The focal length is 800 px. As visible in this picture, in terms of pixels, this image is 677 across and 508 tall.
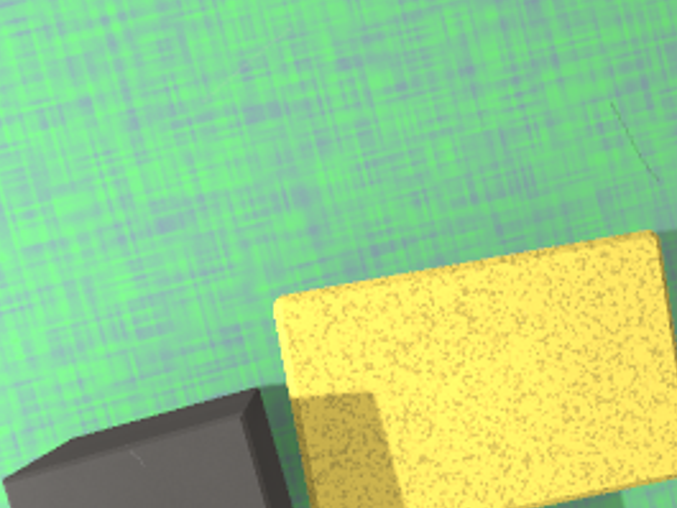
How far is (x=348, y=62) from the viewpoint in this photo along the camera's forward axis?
234mm

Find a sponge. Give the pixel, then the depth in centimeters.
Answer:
(486, 386), 19.4 centimeters

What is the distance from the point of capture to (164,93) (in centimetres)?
23.2

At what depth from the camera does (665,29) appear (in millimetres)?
238

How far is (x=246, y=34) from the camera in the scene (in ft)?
0.766

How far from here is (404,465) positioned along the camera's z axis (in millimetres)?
193

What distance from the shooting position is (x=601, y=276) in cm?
19.7
